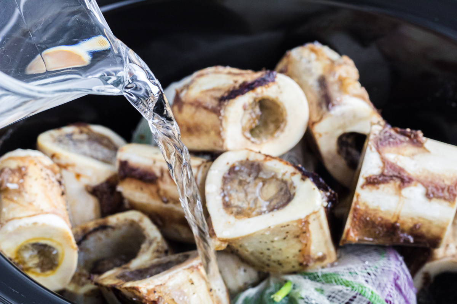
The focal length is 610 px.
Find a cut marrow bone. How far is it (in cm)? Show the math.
Position in the image: (332, 105)
Endpoints: (310, 43), (351, 182)
Apparent size = sqrt((351 - 310)**2 + (182 - 43)**2) = 145 px
Actual size ~ 6.5 cm
Depth = focal length * actual size / apparent size = 610 * 6.5 / 145 = 27.3 cm
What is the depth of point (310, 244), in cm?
24.2
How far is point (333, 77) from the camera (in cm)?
27.5
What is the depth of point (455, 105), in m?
0.294
